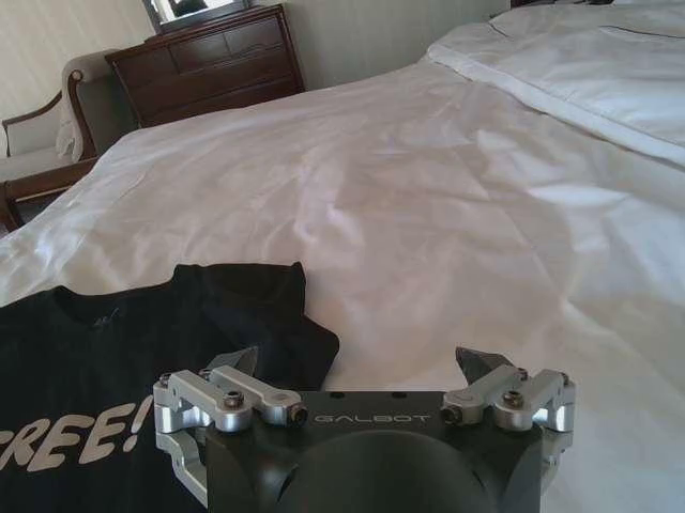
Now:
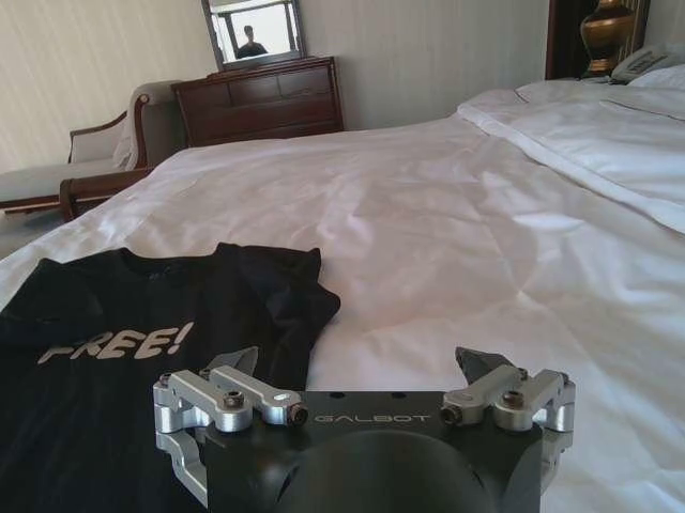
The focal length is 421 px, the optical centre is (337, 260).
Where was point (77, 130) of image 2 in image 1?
[10, 119]
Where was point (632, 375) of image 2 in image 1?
out of view
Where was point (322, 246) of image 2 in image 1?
[303, 255]
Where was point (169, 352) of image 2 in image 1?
[125, 448]
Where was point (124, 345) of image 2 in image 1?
[65, 444]
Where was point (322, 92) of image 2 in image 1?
[275, 46]
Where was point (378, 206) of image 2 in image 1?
[362, 191]
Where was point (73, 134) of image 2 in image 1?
[6, 123]
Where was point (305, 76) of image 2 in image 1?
[254, 29]
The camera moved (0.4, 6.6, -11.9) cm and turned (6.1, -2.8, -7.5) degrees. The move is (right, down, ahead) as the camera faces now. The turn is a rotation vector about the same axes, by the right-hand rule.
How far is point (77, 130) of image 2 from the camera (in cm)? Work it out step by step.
Same point in image 1: (10, 119)
Lens distortion: small
Corrected for the turn = (10, 119) rotated by (-6.1, 2.8, 7.5) degrees = (68, 134)
Shift in x = 68 - 77 = -9 px, too small to triangulate
Depth ~ 352.9 cm
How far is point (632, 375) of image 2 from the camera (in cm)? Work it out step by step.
Same point in image 1: out of view, so can't triangulate
Depth ~ 30.8 cm
